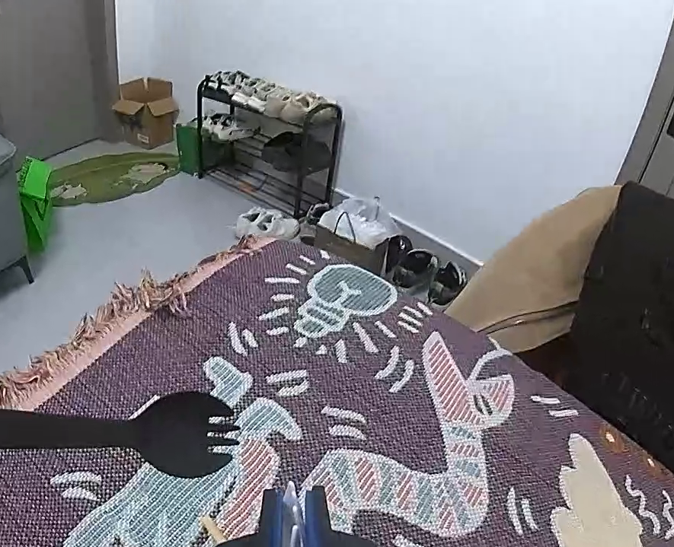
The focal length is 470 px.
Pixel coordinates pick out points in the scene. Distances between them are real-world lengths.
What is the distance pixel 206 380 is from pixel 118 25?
2492 mm

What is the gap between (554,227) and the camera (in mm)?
479

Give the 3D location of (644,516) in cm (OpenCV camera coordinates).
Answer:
(27.2, 18.4, 29.6)

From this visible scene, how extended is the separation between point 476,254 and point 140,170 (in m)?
1.611

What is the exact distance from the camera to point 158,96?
232.9cm

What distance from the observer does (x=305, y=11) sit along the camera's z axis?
5.371 ft

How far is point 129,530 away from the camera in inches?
9.20

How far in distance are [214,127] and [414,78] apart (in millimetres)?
885

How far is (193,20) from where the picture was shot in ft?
6.405

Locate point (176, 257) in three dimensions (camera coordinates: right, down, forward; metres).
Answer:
(-0.577, -0.072, 1.639)

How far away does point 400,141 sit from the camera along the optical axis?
66.95 inches

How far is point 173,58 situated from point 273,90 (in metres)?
0.815

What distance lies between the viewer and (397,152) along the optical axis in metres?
1.730

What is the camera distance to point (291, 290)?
0.436 m

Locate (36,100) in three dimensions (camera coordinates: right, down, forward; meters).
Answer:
(-1.499, -1.012, 1.974)

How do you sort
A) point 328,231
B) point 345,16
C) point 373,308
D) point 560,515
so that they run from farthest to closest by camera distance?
point 345,16 > point 328,231 > point 373,308 > point 560,515

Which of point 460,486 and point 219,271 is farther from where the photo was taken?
point 219,271

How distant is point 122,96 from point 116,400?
251.2 cm

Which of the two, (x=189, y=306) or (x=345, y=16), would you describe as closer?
(x=189, y=306)

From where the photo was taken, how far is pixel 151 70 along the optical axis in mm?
2289

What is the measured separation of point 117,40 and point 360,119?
146.3 cm

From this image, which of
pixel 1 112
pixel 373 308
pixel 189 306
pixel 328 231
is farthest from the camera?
pixel 1 112
